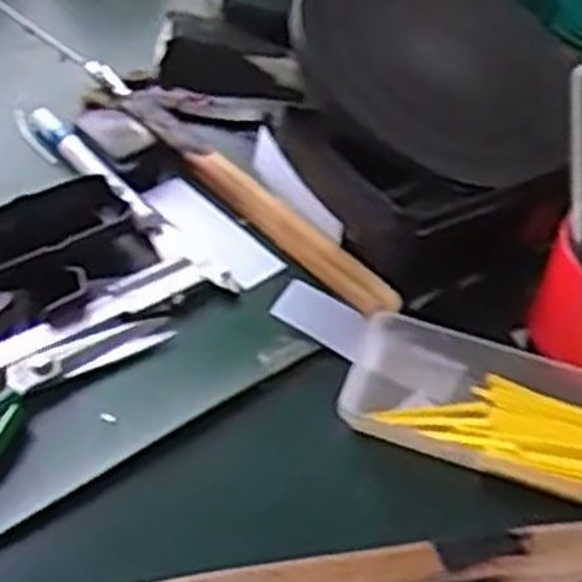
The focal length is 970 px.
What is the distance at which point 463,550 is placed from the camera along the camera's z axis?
1.484 feet

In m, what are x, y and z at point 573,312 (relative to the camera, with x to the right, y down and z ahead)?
(0.155, 0.012, 0.546)

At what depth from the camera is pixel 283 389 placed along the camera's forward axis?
1.754ft

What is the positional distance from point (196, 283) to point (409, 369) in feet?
0.448

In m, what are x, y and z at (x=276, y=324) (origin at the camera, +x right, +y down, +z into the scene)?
(-0.009, 0.019, 0.567)

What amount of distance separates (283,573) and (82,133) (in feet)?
1.223

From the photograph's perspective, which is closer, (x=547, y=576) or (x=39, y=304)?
(x=547, y=576)

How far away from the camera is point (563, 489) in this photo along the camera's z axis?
1.637ft

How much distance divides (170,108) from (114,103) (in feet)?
0.135

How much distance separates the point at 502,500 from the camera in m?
0.501

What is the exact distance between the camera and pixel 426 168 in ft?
1.884

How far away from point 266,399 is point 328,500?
0.212ft

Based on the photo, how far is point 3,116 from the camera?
714mm

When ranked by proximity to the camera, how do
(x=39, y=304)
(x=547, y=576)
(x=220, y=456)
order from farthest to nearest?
1. (x=39, y=304)
2. (x=220, y=456)
3. (x=547, y=576)

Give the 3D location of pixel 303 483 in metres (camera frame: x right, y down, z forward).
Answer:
(0.006, 0.099, 0.503)

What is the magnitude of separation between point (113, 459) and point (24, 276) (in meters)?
0.133

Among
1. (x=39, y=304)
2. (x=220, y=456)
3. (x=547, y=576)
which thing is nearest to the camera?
(x=547, y=576)

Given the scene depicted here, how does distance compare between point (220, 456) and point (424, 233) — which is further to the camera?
point (424, 233)

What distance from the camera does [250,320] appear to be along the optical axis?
1.867 feet

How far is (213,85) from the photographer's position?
23.43 inches

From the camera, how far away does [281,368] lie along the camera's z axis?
21.47 inches

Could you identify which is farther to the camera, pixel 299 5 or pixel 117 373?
pixel 299 5

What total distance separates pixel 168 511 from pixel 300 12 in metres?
0.310
